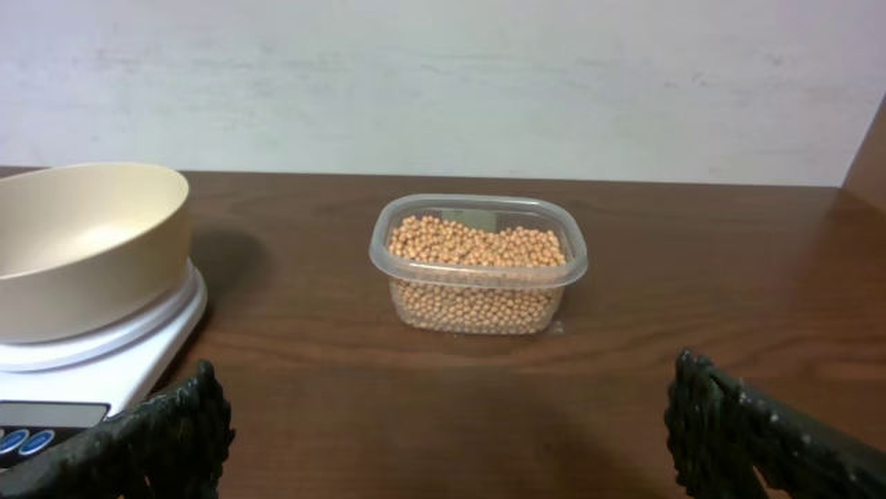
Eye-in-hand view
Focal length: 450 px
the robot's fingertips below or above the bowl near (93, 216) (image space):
below
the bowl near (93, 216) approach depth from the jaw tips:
26.9cm
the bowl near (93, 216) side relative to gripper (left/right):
left
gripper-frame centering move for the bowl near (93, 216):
left: 28.6cm; down: 5.8cm
